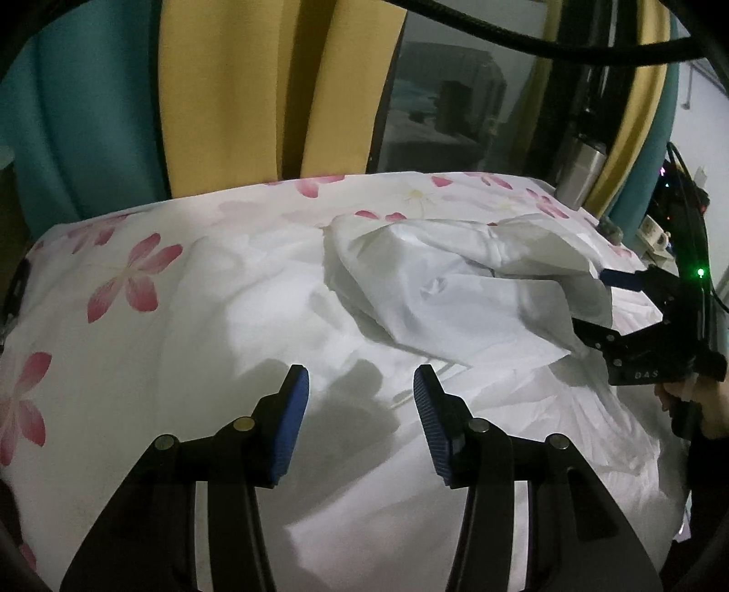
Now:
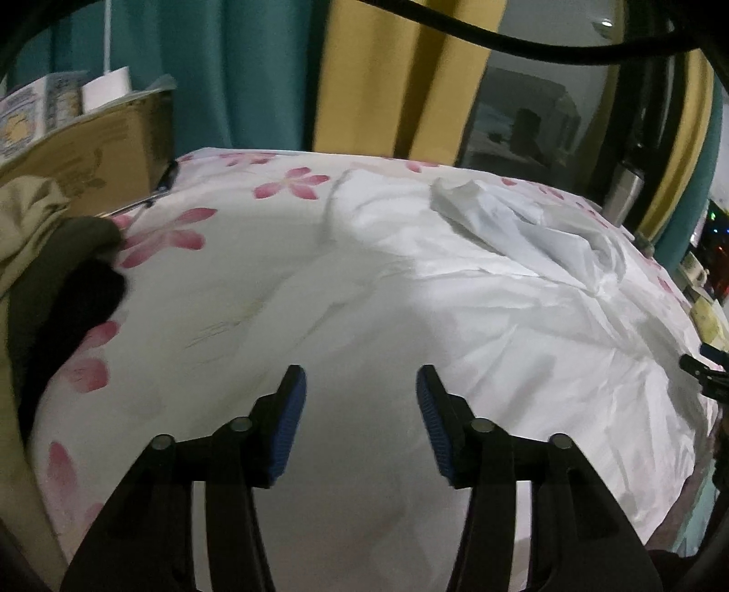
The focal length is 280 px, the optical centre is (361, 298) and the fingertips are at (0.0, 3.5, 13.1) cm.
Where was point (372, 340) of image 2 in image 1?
out of view
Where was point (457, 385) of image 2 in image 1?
out of view
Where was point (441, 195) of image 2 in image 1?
[341, 264]
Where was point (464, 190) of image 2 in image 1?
[376, 252]
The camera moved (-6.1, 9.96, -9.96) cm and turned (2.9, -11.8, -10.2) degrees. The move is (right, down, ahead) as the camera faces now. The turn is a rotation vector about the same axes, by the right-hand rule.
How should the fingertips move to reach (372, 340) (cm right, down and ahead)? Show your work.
In image 1: out of view, so can't triangulate
Estimated depth ~ 15.9 cm
Right of the camera = (x - centre x) * depth / focal length = (372 - 361) * 15.9 / 280 = 0.6 cm
Down from the camera = (y - centre y) * depth / focal length = (340 - 298) * 15.9 / 280 = 2.4 cm
Offset = (right, down, depth) - fingertips = (0.6, 2.4, 15.9) - (0.0, 3.5, 13.1) = (0.6, -1.1, 2.8) cm
Would the fingertips close on that exact spot? no
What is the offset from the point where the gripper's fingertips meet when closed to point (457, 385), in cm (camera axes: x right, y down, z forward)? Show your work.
In image 1: out of view, so can't triangulate
Estimated depth ~ 14.4 cm
Right of the camera ~ 5.4 cm
Down from the camera ~ 4.8 cm
Offset = (right, down, depth) - fingertips = (5.4, 4.8, 14.4) - (0.0, 3.5, 13.1) = (5.4, 1.3, 1.3) cm
Would the fingertips close on that exact spot? no
